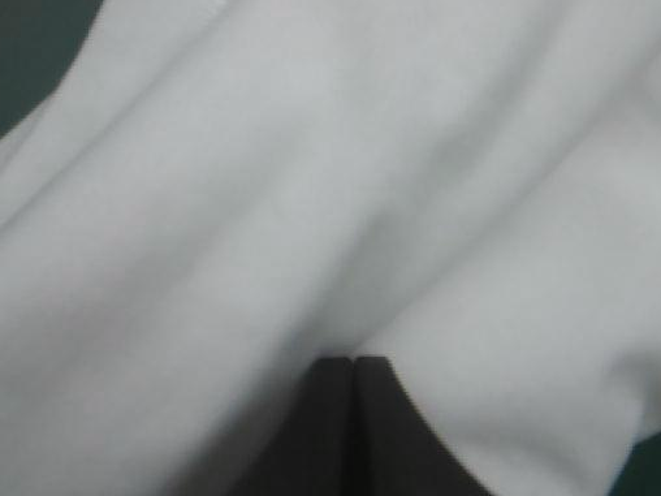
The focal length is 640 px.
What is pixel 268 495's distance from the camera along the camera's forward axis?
7.5 cm

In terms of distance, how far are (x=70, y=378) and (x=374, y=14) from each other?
0.083m

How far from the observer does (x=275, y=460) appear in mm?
83

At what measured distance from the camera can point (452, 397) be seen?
129 mm

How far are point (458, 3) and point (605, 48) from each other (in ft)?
0.114

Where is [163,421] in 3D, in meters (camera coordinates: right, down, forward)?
(-0.027, 0.028, 0.107)

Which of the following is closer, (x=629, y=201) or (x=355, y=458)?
(x=355, y=458)

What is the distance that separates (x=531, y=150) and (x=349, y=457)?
73mm

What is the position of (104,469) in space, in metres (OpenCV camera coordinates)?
(-0.036, 0.035, 0.105)

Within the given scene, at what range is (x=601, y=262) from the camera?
141mm

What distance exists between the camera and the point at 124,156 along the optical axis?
10.8 centimetres

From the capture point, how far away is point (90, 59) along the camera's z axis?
112 millimetres

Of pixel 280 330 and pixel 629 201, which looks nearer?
pixel 280 330

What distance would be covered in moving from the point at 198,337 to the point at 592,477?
9.1cm

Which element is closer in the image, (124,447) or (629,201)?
(124,447)

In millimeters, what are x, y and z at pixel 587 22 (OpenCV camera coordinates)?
(54, -47, 133)

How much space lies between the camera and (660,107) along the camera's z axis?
14.9cm

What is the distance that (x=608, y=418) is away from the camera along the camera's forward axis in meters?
0.140

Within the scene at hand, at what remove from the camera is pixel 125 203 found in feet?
0.350

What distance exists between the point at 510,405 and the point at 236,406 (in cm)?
5.7
